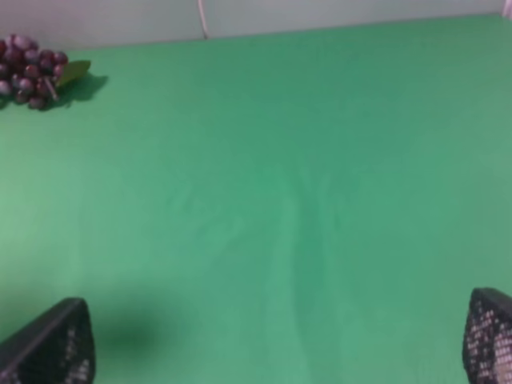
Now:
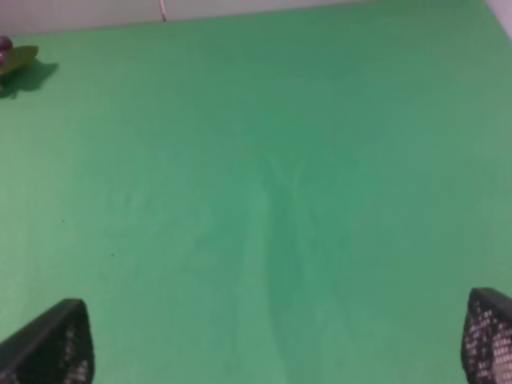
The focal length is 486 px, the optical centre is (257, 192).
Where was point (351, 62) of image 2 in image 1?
[380, 80]
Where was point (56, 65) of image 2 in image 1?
[106, 78]
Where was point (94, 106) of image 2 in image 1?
[139, 116]
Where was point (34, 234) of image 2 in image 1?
[82, 231]
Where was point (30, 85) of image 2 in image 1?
[83, 95]
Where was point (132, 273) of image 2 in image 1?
[168, 270]
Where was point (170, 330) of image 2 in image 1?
[200, 322]
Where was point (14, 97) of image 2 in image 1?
[68, 106]
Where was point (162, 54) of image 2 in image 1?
[203, 70]
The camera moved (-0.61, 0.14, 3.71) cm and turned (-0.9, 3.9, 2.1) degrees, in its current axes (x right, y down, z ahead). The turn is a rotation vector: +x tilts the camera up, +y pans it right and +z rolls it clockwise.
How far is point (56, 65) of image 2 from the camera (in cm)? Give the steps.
Same point in image 1: (106, 78)
Lens distortion: small
Corrected for the turn = (106, 78) rotated by (0.9, -3.9, -2.1) degrees = (64, 73)
Disparity in x = 64 − 56 = 8 px, too small to triangulate
Depth by eye ≈ 60.2 cm
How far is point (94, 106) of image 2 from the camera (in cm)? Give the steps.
Same point in image 1: (139, 116)
Lens distortion: small
Corrected for the turn = (139, 116) rotated by (0.9, -3.9, -2.1) degrees = (100, 112)
Disparity in x = 100 − 94 = 6 px, too small to triangulate
Depth by eye ≈ 54.9 cm
